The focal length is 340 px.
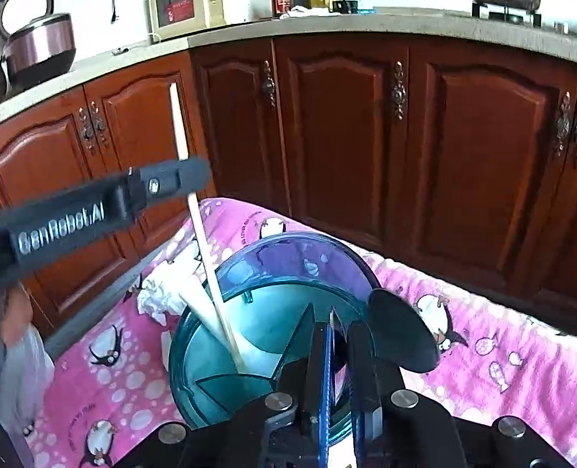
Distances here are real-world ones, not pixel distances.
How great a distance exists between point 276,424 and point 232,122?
1178mm

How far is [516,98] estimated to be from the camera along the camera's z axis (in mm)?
582

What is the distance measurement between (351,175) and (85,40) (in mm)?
1325

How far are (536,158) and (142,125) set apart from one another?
45.38 inches

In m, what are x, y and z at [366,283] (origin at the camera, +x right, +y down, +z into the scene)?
(0.042, 0.027, 0.183)

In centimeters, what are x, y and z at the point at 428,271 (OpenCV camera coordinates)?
(42.8, 11.5, 98.9)

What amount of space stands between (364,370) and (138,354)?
29.3cm

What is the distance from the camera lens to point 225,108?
1.137 m

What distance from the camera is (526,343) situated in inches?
8.09

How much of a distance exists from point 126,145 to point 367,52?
0.791m

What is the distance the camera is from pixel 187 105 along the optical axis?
1.166 m

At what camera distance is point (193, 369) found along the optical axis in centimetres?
17.9

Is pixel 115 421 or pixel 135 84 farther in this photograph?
pixel 135 84

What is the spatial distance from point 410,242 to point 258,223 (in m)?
0.711

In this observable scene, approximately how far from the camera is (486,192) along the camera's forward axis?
0.744 metres

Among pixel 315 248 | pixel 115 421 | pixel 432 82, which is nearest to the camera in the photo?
pixel 315 248

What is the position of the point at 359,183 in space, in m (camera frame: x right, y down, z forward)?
(0.205, -0.147, 0.977)

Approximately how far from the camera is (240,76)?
3.347ft

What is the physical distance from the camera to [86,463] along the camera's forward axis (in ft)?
0.690

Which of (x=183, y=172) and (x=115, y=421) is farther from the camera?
(x=115, y=421)

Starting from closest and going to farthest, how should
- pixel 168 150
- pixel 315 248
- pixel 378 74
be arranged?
pixel 315 248 < pixel 378 74 < pixel 168 150

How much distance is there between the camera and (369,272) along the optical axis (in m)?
0.186

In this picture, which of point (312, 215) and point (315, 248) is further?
point (312, 215)
